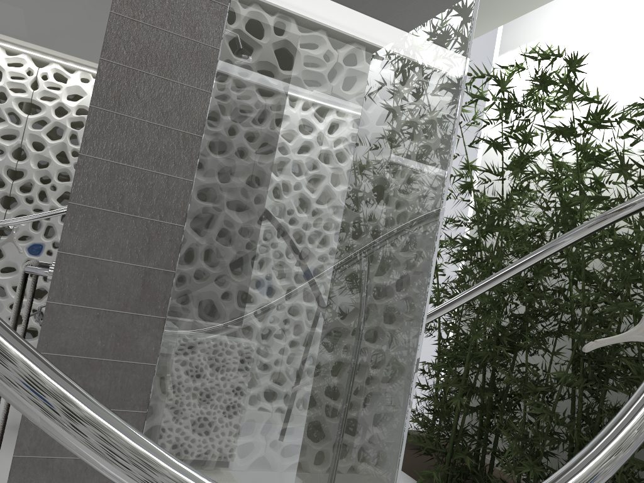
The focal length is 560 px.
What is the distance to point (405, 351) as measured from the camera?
1.92 meters

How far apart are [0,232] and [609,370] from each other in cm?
600

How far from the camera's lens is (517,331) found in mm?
4623

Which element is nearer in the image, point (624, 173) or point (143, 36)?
point (143, 36)

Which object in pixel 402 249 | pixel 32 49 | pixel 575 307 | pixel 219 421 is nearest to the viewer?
pixel 219 421

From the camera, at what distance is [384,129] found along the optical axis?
1.88m

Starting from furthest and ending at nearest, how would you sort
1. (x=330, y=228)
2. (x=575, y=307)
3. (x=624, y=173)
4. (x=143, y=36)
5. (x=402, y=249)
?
(x=575, y=307) → (x=624, y=173) → (x=402, y=249) → (x=330, y=228) → (x=143, y=36)

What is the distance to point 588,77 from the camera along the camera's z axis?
527 centimetres

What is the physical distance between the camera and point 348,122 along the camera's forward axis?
183 cm

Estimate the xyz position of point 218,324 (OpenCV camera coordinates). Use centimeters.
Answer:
(-31, 24, 165)

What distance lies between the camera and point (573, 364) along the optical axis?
4.23 m

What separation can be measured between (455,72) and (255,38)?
2.46 ft

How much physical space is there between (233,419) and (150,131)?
876mm

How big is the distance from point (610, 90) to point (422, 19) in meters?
3.85

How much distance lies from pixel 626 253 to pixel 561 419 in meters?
1.26

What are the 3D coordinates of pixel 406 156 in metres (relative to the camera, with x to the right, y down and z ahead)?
(0.29, -0.29, 1.92)

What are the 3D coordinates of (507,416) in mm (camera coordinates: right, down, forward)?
(1616, 1529, 4868)

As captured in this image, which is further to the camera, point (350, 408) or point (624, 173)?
point (624, 173)

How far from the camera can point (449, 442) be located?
4686 mm

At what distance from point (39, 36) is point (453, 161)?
739 centimetres

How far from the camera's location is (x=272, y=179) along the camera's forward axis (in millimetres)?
1717

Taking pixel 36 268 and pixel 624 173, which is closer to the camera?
pixel 36 268

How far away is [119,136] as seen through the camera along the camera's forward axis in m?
1.53
